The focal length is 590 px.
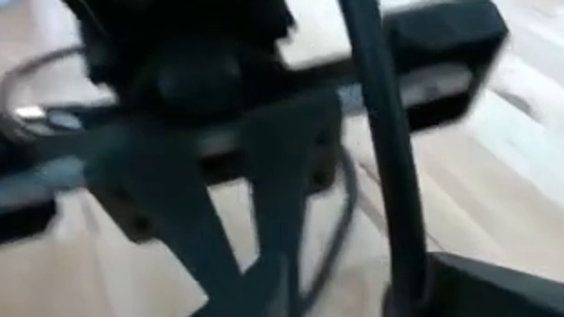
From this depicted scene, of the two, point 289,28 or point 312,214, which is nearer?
point 289,28

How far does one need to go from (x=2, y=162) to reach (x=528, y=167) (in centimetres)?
24.9

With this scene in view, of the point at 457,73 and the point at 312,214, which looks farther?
the point at 312,214

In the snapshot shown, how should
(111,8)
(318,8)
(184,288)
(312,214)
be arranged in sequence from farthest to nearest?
(318,8) > (312,214) > (184,288) > (111,8)

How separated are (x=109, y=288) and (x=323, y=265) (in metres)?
0.088

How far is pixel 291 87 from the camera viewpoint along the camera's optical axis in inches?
6.50

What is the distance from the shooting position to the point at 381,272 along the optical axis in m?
0.245

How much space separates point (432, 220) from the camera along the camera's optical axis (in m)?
0.272

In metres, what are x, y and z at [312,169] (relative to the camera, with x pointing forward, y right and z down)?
(0.165, 0.009, 0.003)

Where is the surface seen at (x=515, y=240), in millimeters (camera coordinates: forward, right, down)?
(260, 105, 37)

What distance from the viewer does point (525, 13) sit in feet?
1.550

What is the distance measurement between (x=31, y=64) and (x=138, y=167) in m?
0.284

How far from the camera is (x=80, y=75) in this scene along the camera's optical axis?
1.277ft

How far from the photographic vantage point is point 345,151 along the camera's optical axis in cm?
31.6

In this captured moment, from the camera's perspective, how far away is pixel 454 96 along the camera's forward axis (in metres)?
0.208

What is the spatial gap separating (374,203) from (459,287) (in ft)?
0.641

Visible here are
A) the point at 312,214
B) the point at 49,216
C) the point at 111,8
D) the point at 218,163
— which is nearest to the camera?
the point at 111,8

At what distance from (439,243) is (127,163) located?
0.155 meters

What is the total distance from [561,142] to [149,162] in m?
0.254

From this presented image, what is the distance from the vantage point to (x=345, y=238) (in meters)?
0.261

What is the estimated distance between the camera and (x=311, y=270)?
24.5cm

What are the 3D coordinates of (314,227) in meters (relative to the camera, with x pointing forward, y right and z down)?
(0.268, 0.015, 0.032)

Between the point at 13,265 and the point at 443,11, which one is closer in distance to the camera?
the point at 443,11
